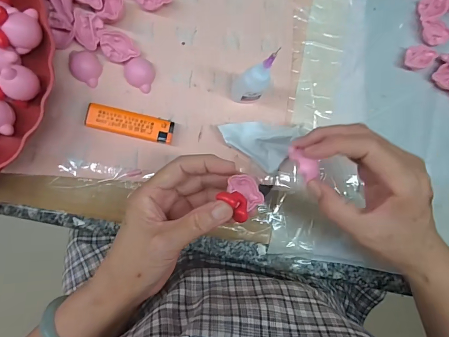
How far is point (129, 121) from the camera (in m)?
0.29
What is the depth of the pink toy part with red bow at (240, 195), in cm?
25.3
